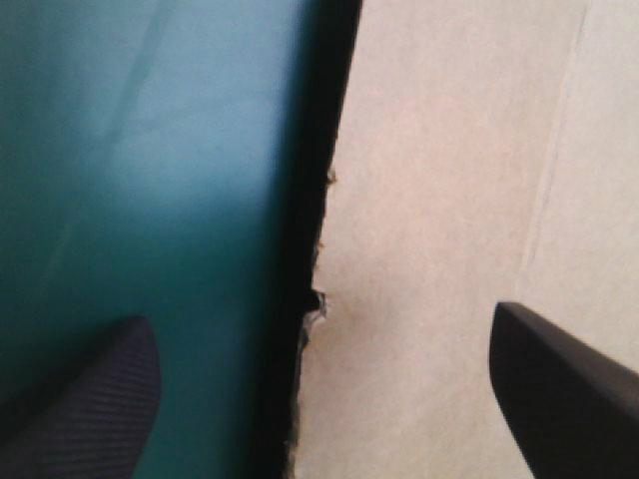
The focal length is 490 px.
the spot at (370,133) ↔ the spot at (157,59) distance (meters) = 0.05
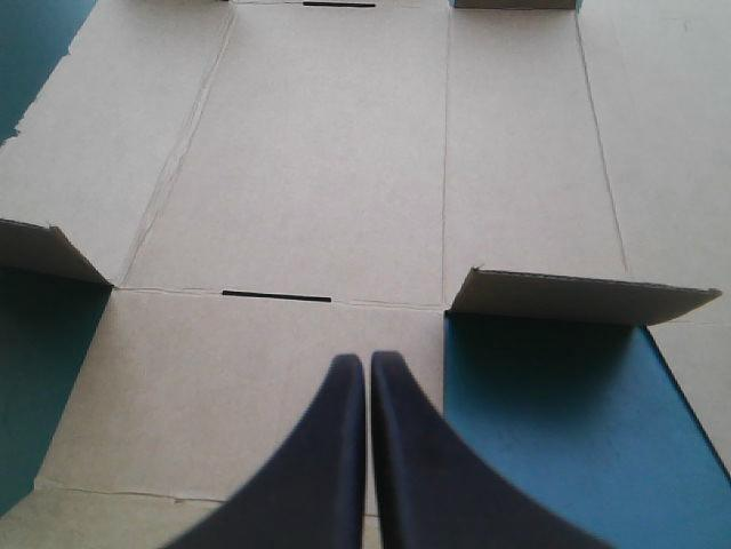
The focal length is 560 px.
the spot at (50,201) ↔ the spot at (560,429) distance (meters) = 0.31
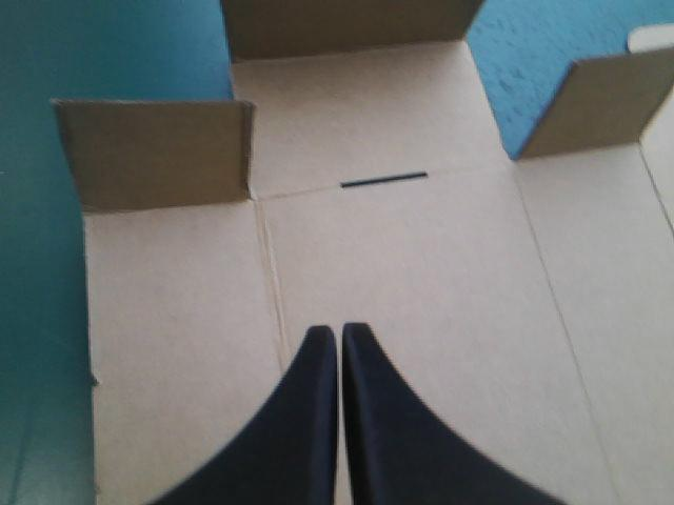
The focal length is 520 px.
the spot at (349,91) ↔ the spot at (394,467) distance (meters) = 0.34
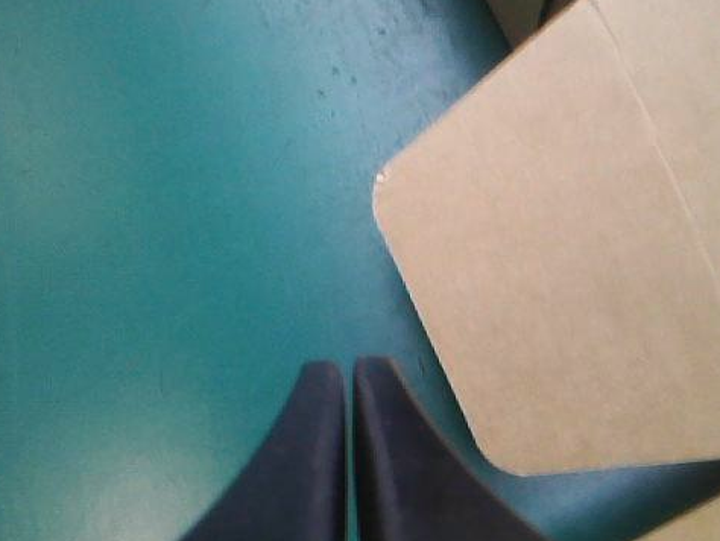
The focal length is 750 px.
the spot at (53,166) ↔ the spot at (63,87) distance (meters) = 0.04
